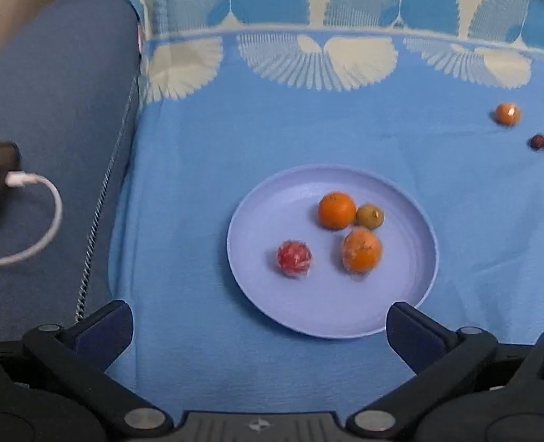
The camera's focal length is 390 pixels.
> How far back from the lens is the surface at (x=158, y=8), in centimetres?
55.4
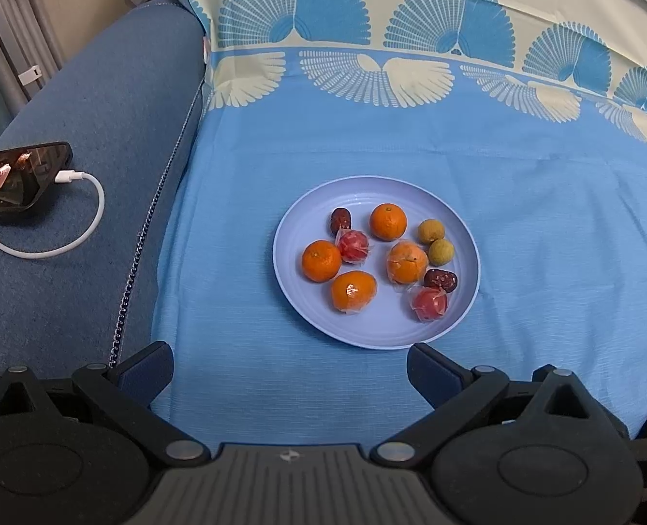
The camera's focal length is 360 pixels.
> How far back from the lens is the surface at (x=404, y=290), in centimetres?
33.4
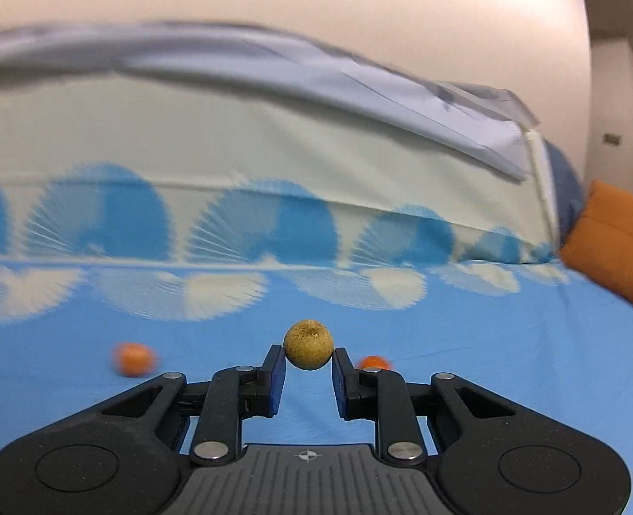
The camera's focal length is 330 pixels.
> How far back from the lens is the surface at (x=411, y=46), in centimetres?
74.6
